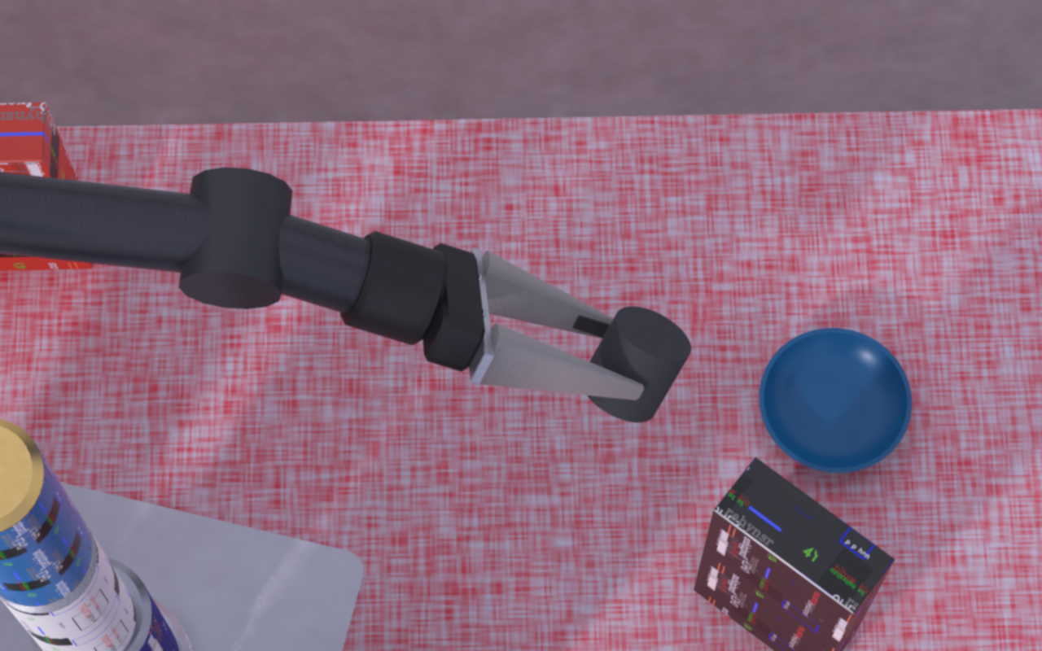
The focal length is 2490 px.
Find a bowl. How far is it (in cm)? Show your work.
Pixel: (835, 400)
Opposite edges: (759, 400), (911, 400)
Span in the image = 911 - 759 = 152 px
True span: about 9.2 cm
Distance = focal length * true span / span in the image = 2490 * 9.2 / 152 = 150.7 cm
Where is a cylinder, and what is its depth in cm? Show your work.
Pixel: (641, 360)
Opposite edges: (607, 413), (663, 315)
Span in the image = sqrt((663 - 607)^2 + (413 - 315)^2) = 113 px
True span: about 6.5 cm
Distance = focal length * true span / span in the image = 2490 * 6.5 / 113 = 143.2 cm
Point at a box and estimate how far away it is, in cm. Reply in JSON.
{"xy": [788, 565], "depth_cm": 130.7}
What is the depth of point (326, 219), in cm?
156.3
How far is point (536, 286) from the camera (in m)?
1.42
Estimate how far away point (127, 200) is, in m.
1.32
